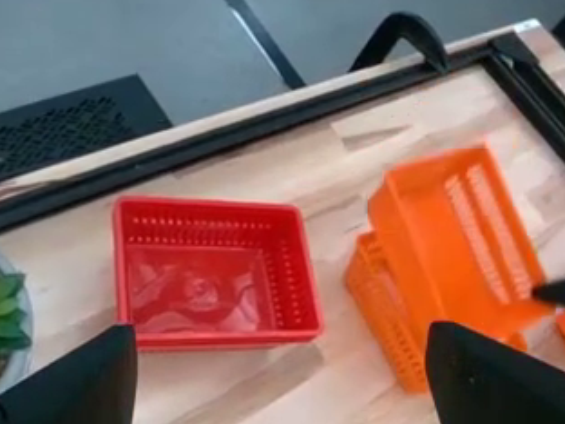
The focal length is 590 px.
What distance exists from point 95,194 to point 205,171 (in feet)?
0.378

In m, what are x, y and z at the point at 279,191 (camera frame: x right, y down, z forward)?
(-0.004, -0.020, 0.598)

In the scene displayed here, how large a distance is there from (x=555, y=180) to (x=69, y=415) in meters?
0.813

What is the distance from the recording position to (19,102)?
1.509 m

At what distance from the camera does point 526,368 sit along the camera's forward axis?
85 mm

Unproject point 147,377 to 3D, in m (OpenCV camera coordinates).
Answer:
(-0.106, 0.129, 0.443)

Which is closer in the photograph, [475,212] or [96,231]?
[96,231]

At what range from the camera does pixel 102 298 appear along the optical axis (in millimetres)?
463

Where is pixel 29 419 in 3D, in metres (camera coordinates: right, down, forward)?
(-0.030, 0.024, 0.065)

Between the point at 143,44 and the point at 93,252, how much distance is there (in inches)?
56.82

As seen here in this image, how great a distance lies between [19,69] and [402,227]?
1.402 metres

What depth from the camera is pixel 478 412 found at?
89mm

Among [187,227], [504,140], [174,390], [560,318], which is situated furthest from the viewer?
[504,140]

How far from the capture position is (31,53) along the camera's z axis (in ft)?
5.253

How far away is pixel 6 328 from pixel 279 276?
0.252 metres

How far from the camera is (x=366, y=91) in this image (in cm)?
71.8

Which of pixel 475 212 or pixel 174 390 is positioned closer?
pixel 174 390

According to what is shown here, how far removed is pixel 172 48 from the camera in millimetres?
1830

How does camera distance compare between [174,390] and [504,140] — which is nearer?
[174,390]

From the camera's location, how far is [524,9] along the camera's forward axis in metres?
2.842

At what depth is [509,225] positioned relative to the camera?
550 millimetres

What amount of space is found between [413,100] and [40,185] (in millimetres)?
474

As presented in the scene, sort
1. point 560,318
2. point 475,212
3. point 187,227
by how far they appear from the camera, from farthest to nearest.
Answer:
point 560,318 → point 475,212 → point 187,227
